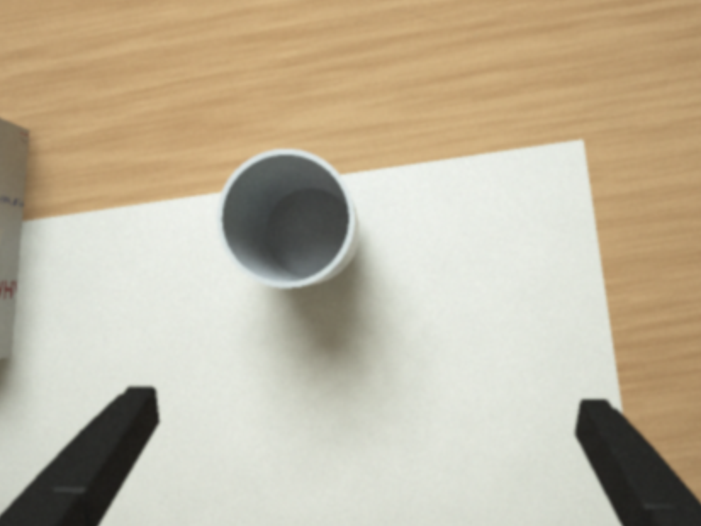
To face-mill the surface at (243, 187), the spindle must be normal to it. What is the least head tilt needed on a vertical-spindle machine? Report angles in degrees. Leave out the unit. 89
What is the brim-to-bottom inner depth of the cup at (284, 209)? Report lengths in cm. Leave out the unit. 7.2
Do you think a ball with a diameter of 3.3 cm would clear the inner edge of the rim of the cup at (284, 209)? Yes
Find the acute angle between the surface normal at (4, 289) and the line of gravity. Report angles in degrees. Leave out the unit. 90
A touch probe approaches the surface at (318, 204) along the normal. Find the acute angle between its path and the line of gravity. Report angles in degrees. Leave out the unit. 0
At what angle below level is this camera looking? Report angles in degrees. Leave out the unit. 86
